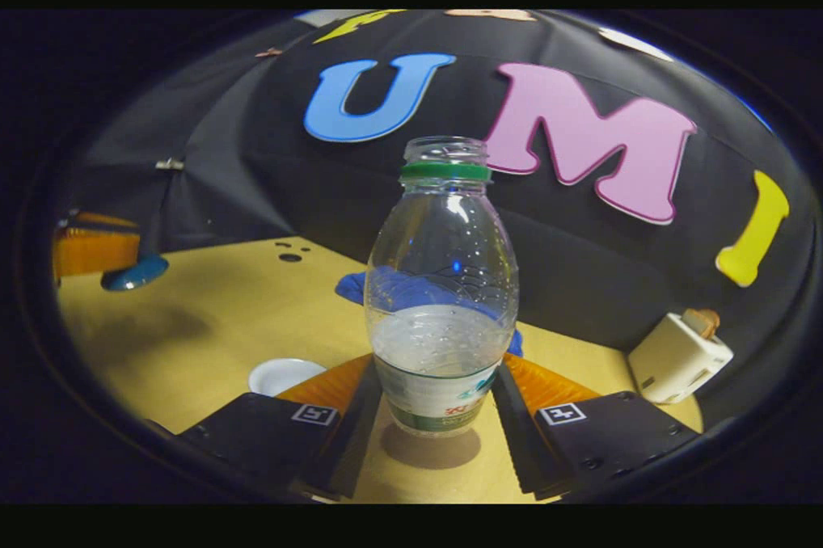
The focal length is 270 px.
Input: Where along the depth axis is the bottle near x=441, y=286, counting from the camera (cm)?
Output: 9.2 centimeters.
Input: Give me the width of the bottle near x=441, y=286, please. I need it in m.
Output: 0.061 meters.
